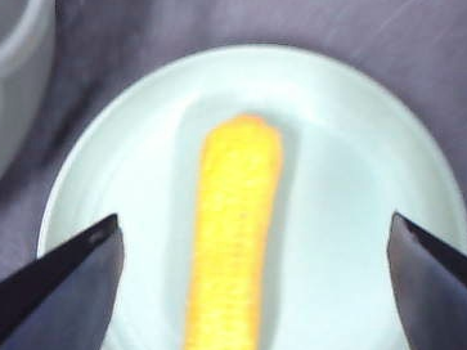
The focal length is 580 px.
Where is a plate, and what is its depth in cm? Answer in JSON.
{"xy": [363, 160], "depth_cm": 29.7}
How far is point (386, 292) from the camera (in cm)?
28.4
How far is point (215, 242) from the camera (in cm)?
25.6
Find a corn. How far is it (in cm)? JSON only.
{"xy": [242, 149], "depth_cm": 26.6}
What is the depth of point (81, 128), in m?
0.308
